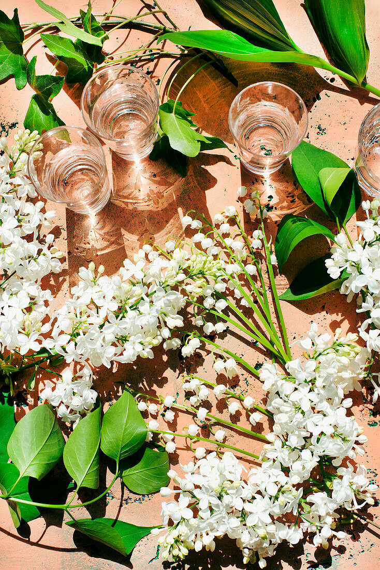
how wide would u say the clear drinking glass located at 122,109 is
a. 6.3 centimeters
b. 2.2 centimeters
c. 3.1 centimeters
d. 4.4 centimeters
a
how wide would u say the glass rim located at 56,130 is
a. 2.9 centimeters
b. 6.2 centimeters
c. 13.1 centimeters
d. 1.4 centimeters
b
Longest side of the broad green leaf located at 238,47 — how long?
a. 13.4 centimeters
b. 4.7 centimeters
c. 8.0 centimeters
a
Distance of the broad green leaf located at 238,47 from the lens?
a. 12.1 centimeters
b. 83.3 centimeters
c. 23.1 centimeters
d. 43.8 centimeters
d
